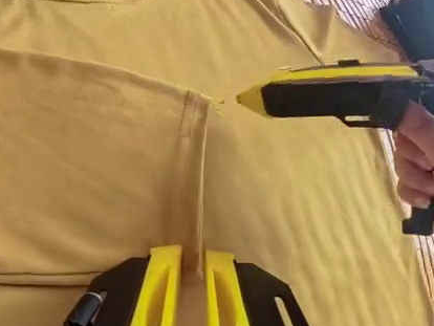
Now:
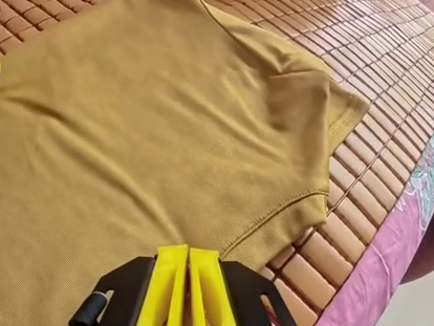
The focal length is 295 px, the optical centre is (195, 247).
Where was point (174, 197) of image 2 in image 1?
[347, 318]
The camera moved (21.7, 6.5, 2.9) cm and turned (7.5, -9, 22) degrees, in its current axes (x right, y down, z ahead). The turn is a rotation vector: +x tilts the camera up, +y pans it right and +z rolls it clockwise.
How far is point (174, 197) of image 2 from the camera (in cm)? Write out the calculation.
Same point in image 1: (347, 318)
Lens distortion: too large to triangulate
Depth: about 19.4 cm
